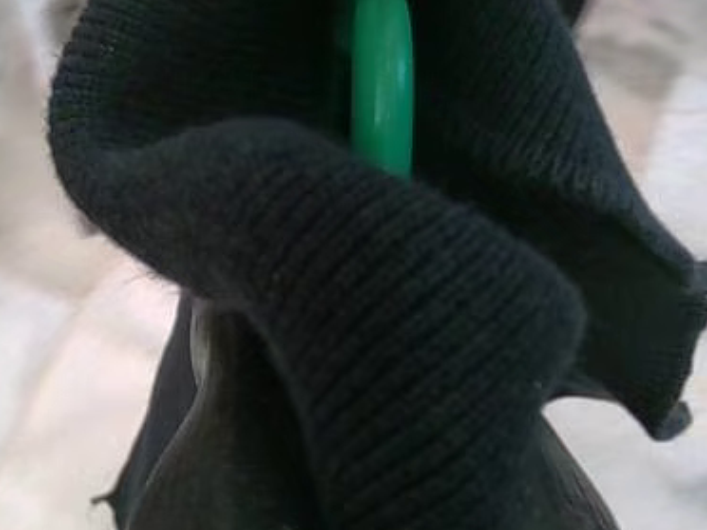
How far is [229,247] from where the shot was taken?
60 mm

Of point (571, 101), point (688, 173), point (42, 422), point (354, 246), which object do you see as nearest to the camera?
point (354, 246)

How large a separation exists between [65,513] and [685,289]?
0.766 metres

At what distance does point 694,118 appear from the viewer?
3.525 ft

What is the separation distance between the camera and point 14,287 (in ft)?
2.828

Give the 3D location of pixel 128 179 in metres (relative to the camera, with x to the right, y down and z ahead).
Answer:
(-0.020, -0.008, 0.067)

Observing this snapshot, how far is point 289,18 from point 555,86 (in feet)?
0.090

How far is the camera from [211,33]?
7.5cm

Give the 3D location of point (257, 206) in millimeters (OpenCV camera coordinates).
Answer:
(-8, -4, 58)

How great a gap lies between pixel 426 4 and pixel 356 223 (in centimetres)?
3.1

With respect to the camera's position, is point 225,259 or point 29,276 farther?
point 29,276

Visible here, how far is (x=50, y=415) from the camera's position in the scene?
784 mm

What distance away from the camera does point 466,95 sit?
0.258 ft

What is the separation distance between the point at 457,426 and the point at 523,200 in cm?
3.2

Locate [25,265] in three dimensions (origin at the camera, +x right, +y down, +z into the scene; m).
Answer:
(-0.394, 0.000, 0.879)

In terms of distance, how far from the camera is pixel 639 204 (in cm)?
8.1

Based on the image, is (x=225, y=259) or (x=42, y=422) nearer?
(x=225, y=259)

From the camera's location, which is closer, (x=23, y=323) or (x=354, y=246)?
(x=354, y=246)

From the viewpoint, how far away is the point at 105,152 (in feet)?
0.235

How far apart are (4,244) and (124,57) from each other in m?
0.915

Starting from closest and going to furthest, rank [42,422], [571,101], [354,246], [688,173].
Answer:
[354,246] → [571,101] → [42,422] → [688,173]

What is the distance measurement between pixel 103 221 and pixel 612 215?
0.050 meters

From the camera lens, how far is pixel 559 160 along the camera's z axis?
7.7 centimetres
